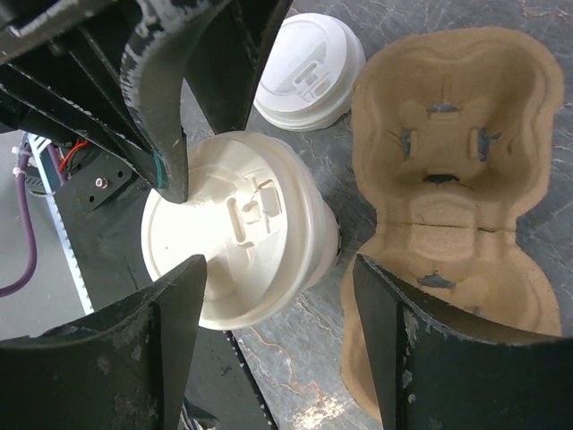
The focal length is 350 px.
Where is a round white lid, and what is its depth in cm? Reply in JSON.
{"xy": [315, 63], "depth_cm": 24.8}
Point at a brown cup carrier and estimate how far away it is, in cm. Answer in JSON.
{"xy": [454, 107], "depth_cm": 22.1}
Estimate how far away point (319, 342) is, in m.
0.24
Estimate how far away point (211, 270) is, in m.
0.15
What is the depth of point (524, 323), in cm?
16.9
